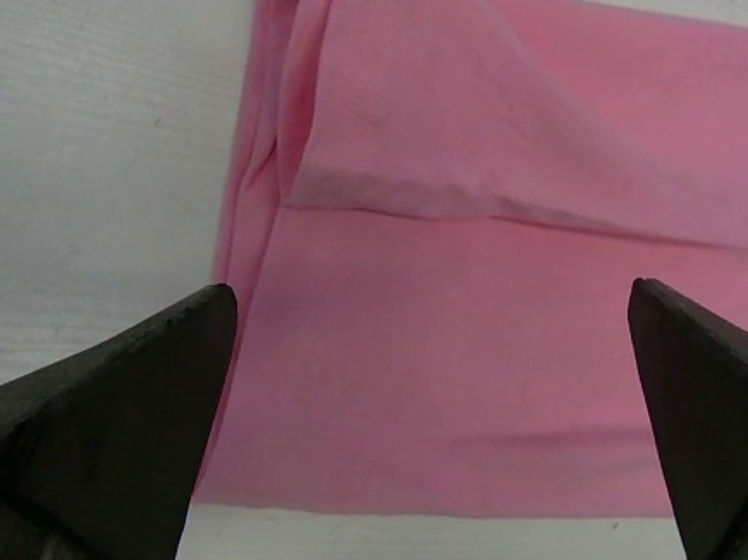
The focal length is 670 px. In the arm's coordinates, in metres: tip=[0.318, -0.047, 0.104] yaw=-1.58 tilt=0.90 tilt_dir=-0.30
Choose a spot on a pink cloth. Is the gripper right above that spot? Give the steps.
Pink cloth: pixel (468, 157)
Spot straight below the gripper: (354, 251)
Gap right in the picture: about 0.034 m
Gap up in the picture: about 0.032 m
Picture right, in the arm's axes = (cos(yaw), sin(yaw)) = (cos(-1.58), sin(-1.58)) = (-0.009, -1.000)
Picture up, in the arm's axes = (-sin(yaw), cos(yaw)) = (1.000, -0.009)
Move = gap right * picture right + gap up * picture up = 0.034 * (-0.009, -1.000) + 0.032 * (1.000, -0.009) = (0.032, -0.034) m
Goal = tip + move = (0.318, -0.047) + (0.032, -0.034) = (0.350, -0.081) m
Distance to move = sqrt(0.032^2 + (-0.034)^2) = 0.047 m
Lined up (within 0.02 m)? 0.047 >= 0.02, so no
